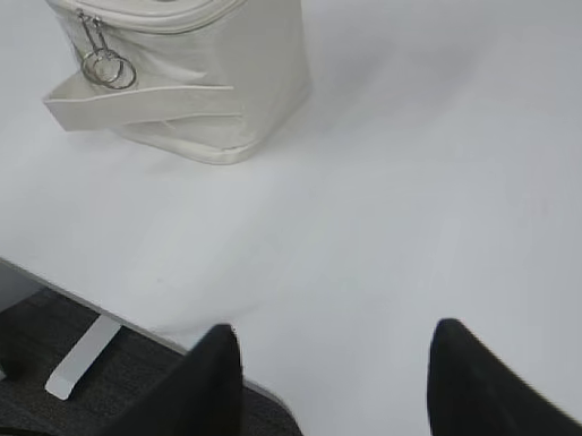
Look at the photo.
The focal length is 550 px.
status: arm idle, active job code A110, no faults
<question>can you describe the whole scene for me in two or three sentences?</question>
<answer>a cream bag-like item with metal rings hanging from it sits near the top left of a mostly empty white table. two dark gripper fingers poke in from the bottom edge. past the table's edge at the lower left there's a dark floor with a pale bar-shaped piece on it.</answer>
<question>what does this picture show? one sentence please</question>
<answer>it shows a white tabletop with a cream bag-like item on it, seen from above with two dark gripper fingers in the foreground.</answer>
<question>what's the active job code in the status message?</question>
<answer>the active job code is A110.</answer>
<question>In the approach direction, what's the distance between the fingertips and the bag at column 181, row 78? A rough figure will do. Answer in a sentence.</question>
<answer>For the fingertips to be even with the bag at column 181, row 78, the arm must advance 0.32 m.</answer>
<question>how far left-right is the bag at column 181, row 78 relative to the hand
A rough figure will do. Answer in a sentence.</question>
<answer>Relative to the jaws, the side-to-side position of the bag at column 181, row 78 is 0.10 m to the left.</answer>
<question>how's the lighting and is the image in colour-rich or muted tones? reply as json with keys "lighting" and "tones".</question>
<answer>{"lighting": "bright", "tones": "muted"}</answer>
